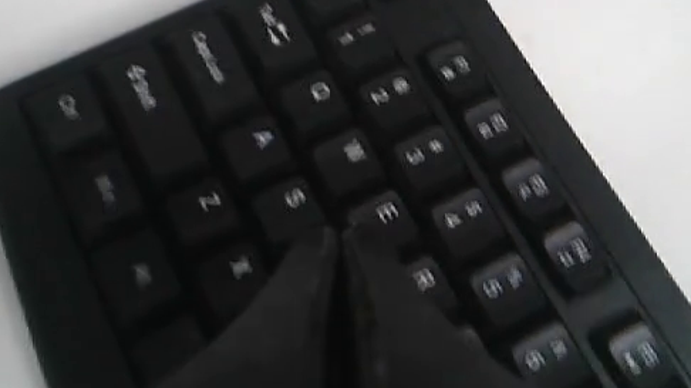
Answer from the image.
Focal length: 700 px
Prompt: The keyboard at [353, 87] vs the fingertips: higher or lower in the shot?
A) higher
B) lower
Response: A

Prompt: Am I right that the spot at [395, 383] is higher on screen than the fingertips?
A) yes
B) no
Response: B

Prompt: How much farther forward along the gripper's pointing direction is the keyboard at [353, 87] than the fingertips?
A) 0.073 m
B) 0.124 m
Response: A

